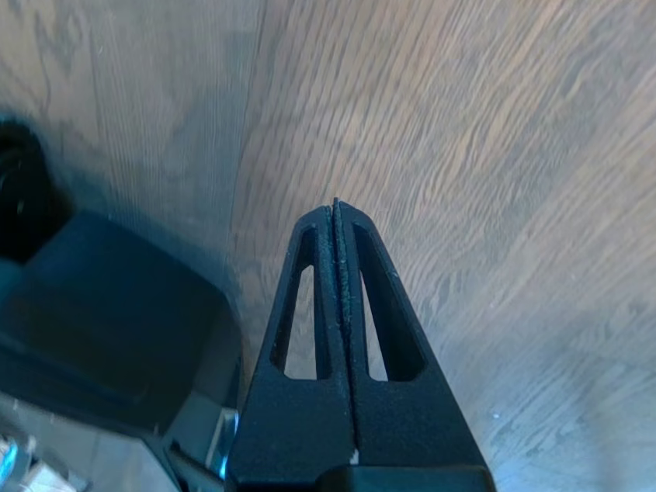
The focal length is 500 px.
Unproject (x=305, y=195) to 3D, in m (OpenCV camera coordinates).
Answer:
(-0.021, -0.044, 0.438)

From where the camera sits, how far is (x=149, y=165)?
0.442 m

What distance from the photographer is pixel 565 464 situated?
28.01 inches

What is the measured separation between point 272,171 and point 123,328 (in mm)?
175

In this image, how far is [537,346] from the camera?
1.752ft

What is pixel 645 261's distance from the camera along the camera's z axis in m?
0.432

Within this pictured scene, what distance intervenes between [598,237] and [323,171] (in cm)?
23.0

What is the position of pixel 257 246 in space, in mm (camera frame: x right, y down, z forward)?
(-72, 1, 493)

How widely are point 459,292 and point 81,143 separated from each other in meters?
0.379

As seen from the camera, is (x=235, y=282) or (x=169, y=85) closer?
(x=169, y=85)

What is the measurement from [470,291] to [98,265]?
0.337m

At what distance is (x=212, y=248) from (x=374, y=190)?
0.185 meters

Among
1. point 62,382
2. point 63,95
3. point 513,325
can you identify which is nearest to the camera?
point 62,382

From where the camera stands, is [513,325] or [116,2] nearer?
[116,2]

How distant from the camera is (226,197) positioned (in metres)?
0.454

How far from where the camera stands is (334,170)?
0.414m

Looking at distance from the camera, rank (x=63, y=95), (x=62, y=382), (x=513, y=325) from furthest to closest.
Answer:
(x=513, y=325) > (x=63, y=95) > (x=62, y=382)

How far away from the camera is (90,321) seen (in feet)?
1.141

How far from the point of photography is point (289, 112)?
0.383 meters

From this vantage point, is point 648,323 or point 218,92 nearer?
point 218,92

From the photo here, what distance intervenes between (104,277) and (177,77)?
16.8cm

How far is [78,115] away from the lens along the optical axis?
0.413 m

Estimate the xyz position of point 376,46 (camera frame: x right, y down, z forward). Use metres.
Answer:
(0.031, -0.134, 0.338)
